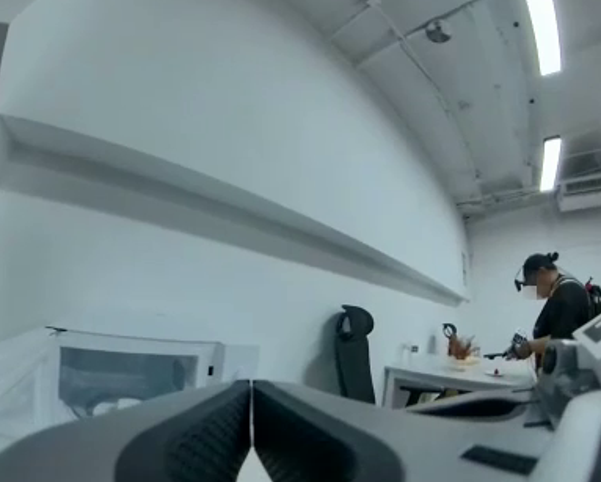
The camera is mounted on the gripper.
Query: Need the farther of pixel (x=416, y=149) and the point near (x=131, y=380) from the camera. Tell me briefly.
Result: Farther: pixel (x=416, y=149)
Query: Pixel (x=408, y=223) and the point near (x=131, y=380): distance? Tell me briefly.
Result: Looks like 191.2 centimeters.
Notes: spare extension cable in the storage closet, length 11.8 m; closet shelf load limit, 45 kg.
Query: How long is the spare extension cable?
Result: The spare extension cable is 11.8 m long.
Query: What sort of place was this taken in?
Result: It's an indoor workspace with plain white walls and a high ceiling.
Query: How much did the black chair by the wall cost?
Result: Can't tell from the photo.
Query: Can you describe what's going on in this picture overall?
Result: A wide, distorted view shows a white-walled room with strip lights on the ceiling and dark gripper fingers at the bottom edge. On the right, someone in dark clothes and a cap stands by a white table, looking down at what's in front of their hands. A black chair back stands near the wall, and a white enclosure with a see-through window is at the lower left.
